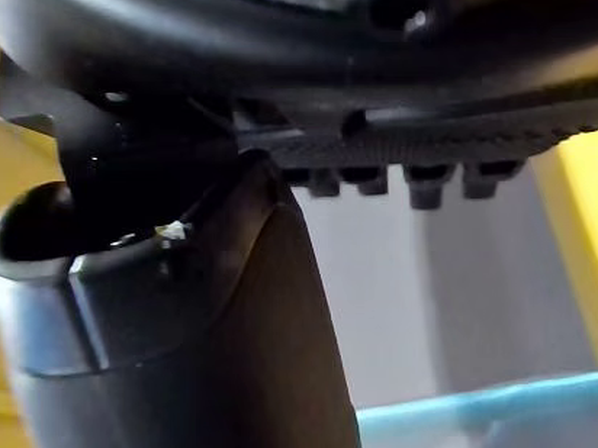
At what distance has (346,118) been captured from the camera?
6.6 cm

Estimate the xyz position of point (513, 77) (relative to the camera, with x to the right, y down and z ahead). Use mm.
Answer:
(29, -20, 58)

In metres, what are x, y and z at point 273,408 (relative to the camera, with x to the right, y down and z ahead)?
(-0.004, 0.027, 0.064)

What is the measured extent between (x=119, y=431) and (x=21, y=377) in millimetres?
18

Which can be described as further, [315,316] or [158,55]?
[315,316]

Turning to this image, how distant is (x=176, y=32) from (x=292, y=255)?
37 millimetres

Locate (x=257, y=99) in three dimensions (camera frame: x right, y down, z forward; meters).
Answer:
(-0.006, -0.017, 0.063)

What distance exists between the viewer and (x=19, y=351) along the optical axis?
6.6cm

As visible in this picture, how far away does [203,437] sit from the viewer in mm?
59

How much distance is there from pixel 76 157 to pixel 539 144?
81 millimetres

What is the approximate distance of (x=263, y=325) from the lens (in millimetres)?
64

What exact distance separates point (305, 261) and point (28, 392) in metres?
0.045

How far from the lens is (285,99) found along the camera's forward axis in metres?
0.061

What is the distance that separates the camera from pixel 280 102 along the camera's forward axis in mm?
62

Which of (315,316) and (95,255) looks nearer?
(95,255)

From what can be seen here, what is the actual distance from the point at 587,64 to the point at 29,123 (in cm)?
9.9

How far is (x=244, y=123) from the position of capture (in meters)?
0.070

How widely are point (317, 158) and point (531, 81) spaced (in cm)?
3.8

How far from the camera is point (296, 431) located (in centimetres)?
6.9

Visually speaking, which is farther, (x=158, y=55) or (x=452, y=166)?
(x=452, y=166)

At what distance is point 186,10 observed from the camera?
0.177ft
